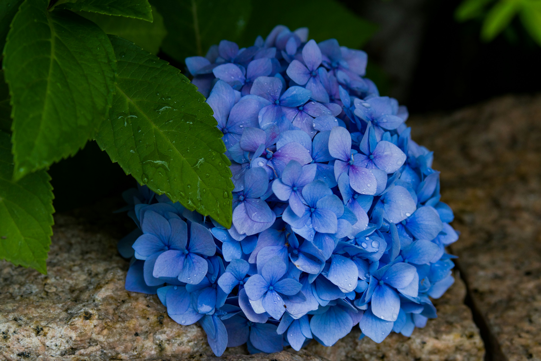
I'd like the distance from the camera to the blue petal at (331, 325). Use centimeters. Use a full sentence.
The distance between the lens and the blue petal at (331, 325) is 32.1 cm.
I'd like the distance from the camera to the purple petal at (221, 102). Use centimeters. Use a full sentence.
The distance between the lens and the purple petal at (221, 102) is 32.0 cm.
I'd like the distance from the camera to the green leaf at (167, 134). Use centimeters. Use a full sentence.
The distance between the lens and the green leaf at (167, 134) is 30.5 cm.
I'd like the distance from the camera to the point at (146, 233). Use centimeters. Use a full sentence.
The distance between the lens and the point at (146, 233) is 31.7 cm.
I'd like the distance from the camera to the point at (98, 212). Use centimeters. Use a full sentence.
The distance between the lens and the point at (98, 212) is 41.8 cm.
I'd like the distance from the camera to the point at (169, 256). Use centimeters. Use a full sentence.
The distance between the lens and the point at (169, 256) is 31.0 cm.
